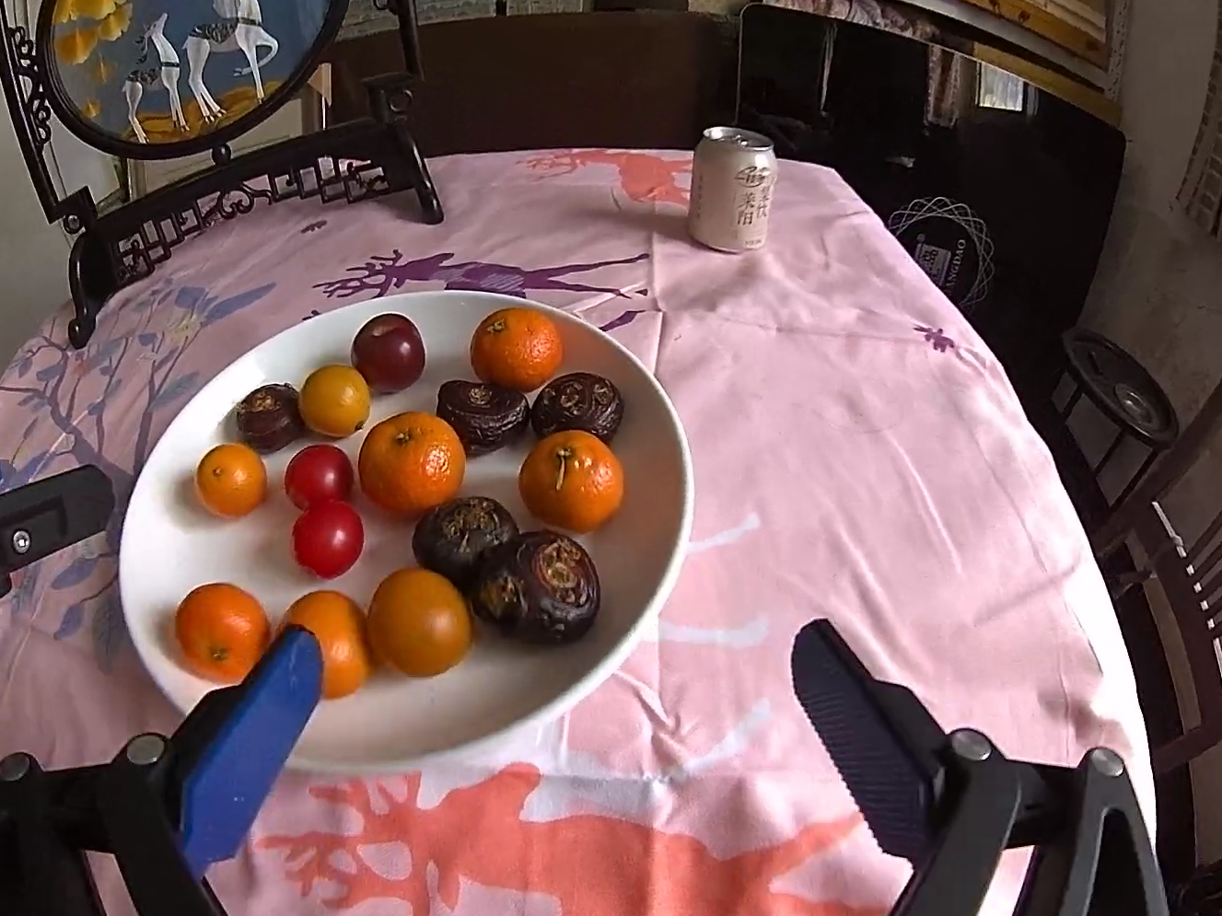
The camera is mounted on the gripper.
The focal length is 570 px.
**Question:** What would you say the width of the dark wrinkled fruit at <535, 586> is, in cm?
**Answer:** 4.3 centimeters, roughly.

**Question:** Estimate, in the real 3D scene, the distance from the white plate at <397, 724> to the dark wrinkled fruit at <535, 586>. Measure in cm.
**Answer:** Approximately 6.9 centimeters.

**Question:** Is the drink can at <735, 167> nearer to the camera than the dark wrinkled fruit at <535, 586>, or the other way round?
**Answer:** The dark wrinkled fruit is in front.

